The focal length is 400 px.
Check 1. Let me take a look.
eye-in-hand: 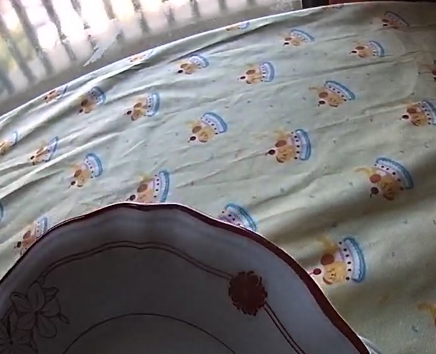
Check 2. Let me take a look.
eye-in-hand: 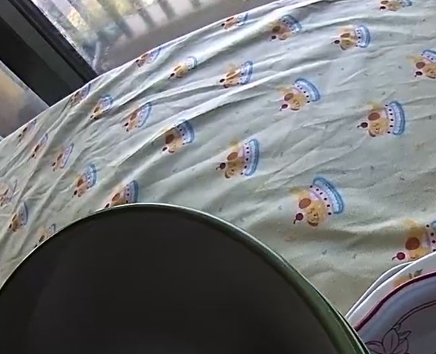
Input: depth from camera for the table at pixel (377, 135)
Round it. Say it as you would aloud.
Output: Eleven inches.
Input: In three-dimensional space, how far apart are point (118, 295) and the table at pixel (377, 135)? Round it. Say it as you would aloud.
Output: Nine inches.
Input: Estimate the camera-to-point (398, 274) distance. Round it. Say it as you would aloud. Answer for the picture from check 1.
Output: Nine inches.
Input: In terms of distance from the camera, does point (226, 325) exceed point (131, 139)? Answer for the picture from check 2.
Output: No.
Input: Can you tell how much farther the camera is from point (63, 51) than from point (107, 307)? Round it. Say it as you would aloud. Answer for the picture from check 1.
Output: Seventy-five inches.
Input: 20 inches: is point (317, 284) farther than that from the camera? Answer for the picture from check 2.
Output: No.
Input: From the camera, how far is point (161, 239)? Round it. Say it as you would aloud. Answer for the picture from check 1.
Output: Five inches.
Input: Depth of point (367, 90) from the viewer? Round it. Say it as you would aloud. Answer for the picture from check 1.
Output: Thirteen inches.
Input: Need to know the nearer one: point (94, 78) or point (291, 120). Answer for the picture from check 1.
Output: Point (291, 120).
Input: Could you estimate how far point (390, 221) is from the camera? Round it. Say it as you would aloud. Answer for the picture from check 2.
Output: Nine inches.
